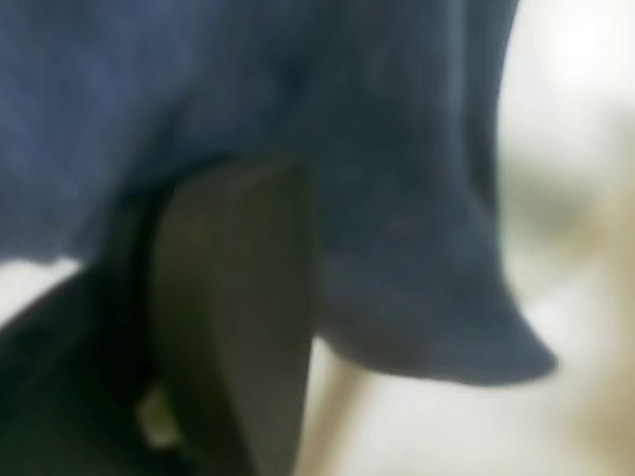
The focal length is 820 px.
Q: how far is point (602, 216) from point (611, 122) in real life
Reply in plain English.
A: The real-world distance between point (611, 122) and point (602, 216) is approximately 0.017 metres.
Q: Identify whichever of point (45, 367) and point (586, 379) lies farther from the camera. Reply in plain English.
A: For point (45, 367) versus point (586, 379), the deeper object is point (586, 379).
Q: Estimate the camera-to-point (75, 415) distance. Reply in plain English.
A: Relative to the camera, point (75, 415) sits at a depth of 0.083 metres.
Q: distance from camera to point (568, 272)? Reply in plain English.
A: The range from the camera to point (568, 272) is 0.148 metres.
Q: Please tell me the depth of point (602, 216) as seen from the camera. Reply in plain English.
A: Point (602, 216) has a depth from the camera of 0.144 metres.
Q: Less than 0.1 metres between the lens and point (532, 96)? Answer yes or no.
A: no
